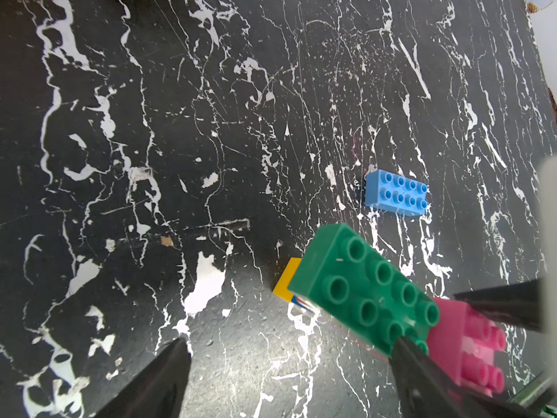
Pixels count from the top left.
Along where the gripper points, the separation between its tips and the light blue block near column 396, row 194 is 6.2 in.
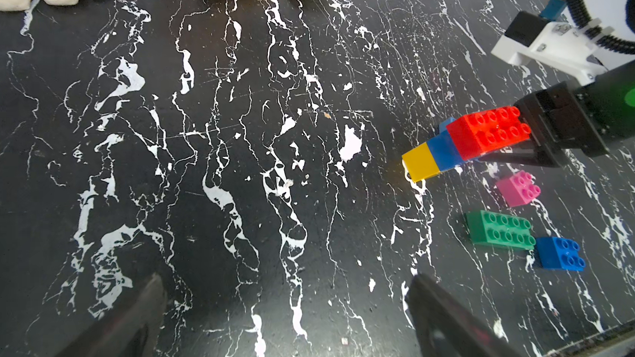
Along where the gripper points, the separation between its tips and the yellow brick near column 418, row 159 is 7.0 in.
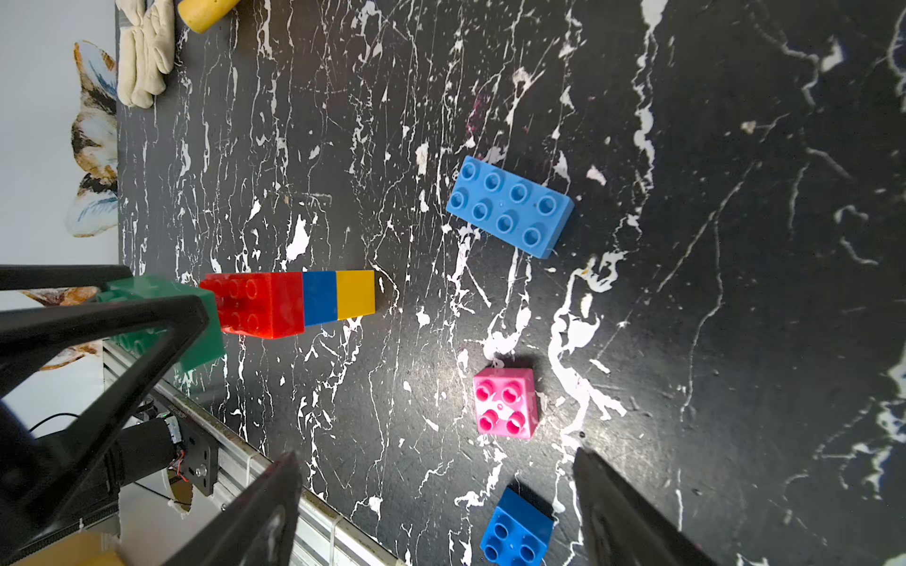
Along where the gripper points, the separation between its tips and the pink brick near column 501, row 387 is 2.9 in.
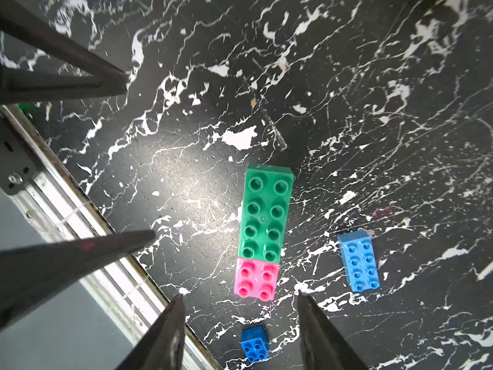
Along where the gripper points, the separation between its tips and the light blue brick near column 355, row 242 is 5.0 in.
